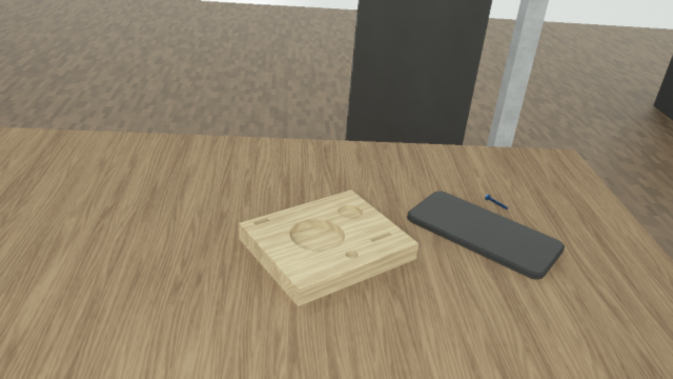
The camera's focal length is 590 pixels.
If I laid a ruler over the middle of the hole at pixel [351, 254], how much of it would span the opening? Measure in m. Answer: 0.012
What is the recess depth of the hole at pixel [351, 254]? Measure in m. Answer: 0.005
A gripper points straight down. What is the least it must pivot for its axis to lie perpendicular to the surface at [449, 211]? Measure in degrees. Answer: 0
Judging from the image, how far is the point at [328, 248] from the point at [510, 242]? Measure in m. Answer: 0.190
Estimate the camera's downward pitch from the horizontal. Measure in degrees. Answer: 31
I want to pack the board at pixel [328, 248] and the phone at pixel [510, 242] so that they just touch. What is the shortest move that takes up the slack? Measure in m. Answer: 0.037
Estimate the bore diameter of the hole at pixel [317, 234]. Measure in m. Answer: 0.054
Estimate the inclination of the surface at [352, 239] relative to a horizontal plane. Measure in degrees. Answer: 0
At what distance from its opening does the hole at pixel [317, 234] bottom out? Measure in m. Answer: 0.009
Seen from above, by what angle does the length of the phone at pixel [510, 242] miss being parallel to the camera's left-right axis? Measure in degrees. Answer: 38
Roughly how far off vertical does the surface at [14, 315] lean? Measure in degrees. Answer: 90
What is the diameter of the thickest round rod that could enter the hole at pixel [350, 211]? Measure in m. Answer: 0.026
